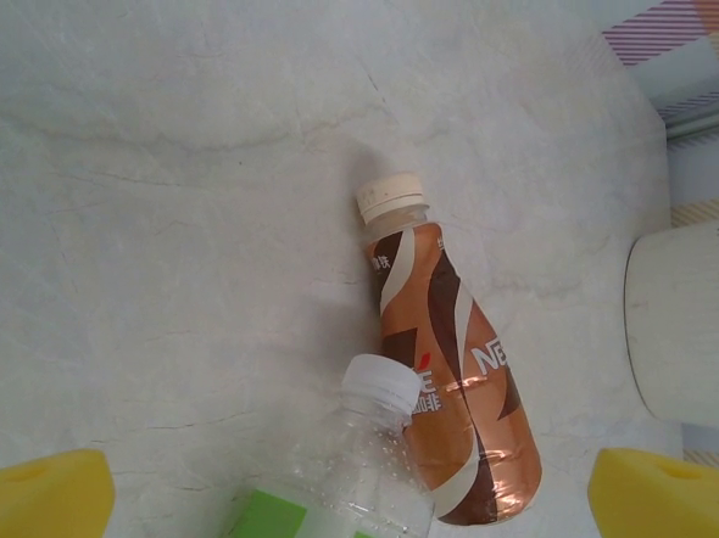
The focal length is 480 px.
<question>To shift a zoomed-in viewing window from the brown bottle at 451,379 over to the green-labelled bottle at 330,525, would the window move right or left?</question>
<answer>left</answer>
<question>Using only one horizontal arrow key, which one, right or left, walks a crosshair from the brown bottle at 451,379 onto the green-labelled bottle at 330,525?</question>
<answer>left</answer>
